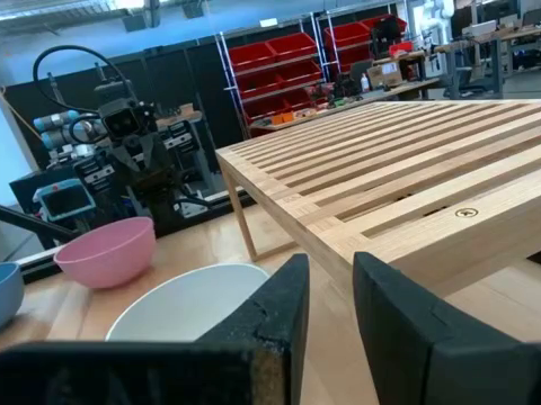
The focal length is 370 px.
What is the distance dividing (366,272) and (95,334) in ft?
1.545

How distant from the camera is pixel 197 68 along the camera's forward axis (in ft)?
14.947

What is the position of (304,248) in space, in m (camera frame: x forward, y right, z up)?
(0.192, 0.019, -0.024)

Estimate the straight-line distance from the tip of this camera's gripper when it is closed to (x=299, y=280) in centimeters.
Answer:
2.7

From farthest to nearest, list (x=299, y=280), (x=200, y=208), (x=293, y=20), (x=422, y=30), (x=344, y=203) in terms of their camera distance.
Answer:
1. (x=293, y=20)
2. (x=422, y=30)
3. (x=200, y=208)
4. (x=344, y=203)
5. (x=299, y=280)

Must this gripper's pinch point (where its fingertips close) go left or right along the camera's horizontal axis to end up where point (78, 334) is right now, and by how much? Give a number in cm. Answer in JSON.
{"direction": "left", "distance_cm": 26.1}

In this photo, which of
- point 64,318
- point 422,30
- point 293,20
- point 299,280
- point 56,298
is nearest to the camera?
point 299,280

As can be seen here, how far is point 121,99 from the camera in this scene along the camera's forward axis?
587mm

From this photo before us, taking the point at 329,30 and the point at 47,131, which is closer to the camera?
the point at 47,131

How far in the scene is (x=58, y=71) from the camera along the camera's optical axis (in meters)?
4.253

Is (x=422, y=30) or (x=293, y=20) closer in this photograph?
(x=422, y=30)

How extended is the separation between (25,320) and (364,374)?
51.5 centimetres

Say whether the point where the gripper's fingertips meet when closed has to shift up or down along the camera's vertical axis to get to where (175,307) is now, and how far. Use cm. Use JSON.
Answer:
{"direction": "down", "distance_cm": 8.9}

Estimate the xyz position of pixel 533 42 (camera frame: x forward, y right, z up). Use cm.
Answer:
(592.1, 451.2, 275.7)

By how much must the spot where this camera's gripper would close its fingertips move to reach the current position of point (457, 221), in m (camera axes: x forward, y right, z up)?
(0.035, 0.058, 0.012)

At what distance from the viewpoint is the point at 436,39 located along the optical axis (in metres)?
3.410

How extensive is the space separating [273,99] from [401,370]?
4.993 m

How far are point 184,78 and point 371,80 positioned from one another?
2.274 m

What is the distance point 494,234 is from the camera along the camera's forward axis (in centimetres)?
14.2

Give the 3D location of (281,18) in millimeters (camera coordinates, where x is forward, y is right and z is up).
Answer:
(4847, 150, 2453)

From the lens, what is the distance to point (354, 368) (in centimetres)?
30.0

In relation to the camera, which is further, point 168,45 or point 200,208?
point 168,45

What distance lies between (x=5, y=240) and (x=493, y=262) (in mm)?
5084

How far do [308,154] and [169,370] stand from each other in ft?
0.995

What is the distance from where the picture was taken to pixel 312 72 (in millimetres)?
4922

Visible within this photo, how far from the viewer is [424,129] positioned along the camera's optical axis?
30.4cm

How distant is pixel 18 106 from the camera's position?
3628mm
